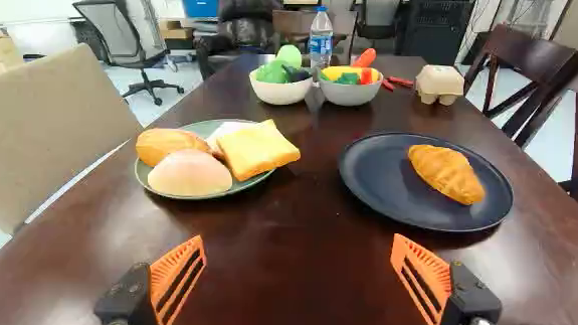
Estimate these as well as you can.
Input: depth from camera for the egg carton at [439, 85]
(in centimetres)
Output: About 60.1 cm.
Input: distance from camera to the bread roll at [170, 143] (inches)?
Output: About 15.0 in.
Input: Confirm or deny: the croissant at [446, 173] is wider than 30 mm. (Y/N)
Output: Y.
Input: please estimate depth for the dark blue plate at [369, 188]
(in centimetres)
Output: About 37.1 cm.
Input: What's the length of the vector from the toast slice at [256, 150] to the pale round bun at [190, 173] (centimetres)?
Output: About 11.3 cm.
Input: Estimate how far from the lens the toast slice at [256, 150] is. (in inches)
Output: About 15.5 in.
